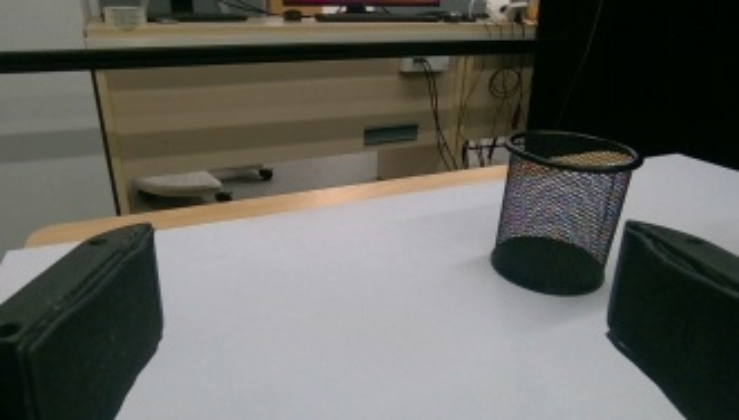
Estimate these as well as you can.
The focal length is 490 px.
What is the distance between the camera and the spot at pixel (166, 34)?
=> ~125.1 cm
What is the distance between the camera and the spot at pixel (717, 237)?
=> ~45.6 cm
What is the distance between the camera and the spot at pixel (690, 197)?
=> ~54.7 cm
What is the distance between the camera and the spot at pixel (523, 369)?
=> ~28.1 cm
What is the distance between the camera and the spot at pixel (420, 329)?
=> ~31.0 cm
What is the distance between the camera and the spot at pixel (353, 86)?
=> ~156.4 cm
